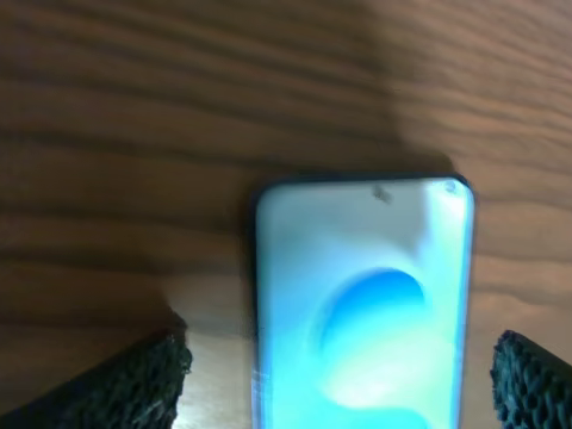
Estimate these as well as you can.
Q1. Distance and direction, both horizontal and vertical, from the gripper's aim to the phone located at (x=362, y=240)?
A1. 7 millimeters right; 20 millimeters up

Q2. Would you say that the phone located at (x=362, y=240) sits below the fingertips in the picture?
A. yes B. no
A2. B

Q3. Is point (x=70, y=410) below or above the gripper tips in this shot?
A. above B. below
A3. B

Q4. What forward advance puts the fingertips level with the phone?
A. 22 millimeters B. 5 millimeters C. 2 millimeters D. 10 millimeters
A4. A

